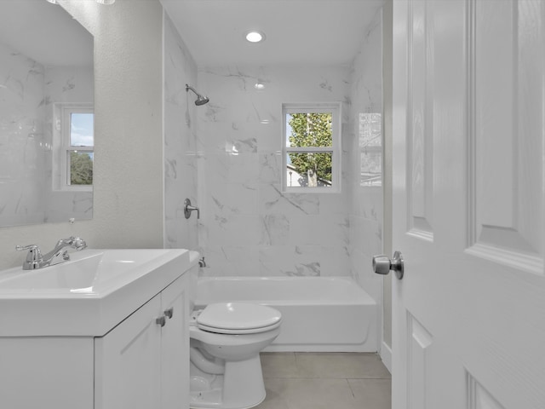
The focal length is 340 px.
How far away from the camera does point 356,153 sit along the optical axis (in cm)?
309

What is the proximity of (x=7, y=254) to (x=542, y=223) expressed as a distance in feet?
4.39

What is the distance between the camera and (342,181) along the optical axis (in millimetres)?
3352

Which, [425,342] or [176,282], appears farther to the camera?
[176,282]

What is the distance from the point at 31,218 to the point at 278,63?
275 cm

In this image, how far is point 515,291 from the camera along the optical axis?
37cm

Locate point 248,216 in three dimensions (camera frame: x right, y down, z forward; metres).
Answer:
(-0.24, 0.12, 3.37)

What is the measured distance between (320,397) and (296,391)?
0.15 m

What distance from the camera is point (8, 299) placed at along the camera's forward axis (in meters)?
0.68

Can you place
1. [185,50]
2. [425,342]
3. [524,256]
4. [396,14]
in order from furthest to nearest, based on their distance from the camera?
[185,50] → [396,14] → [425,342] → [524,256]

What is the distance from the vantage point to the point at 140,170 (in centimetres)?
200

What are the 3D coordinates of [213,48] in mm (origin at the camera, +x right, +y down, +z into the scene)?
(-532, -1405, 3020)

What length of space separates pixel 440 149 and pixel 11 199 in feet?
4.11

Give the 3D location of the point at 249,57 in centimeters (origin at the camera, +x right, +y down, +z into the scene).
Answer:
(-22, -140, 321)

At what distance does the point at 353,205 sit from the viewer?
319 cm

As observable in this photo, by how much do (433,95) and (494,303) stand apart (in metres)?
0.38

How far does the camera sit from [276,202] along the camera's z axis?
337 cm

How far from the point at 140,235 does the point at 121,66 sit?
0.94m

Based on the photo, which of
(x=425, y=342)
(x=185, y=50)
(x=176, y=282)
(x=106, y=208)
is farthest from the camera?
(x=185, y=50)

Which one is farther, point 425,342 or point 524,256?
point 425,342

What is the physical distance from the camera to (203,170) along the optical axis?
3.38 metres

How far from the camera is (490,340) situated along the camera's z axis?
42 cm

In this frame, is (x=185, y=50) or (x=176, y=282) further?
(x=185, y=50)
